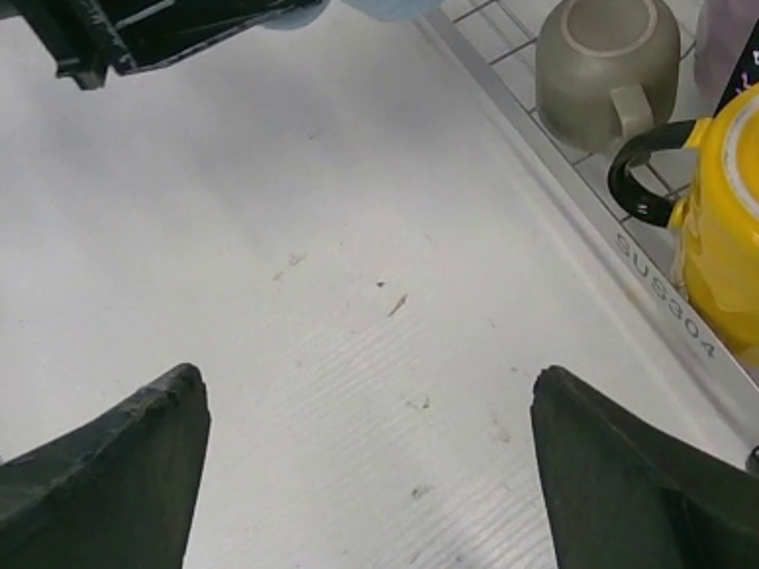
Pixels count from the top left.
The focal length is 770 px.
- how far is the small grey-beige mug at (607, 57) in front of gripper along the direction its pointing
Give it in centimetres.
- 19.7 cm
- How far laterally do the gripper fingers have to travel to be aligned with the small grey-beige mug at (607, 57)? Give it in centimetres.
- 9.7 cm to the right
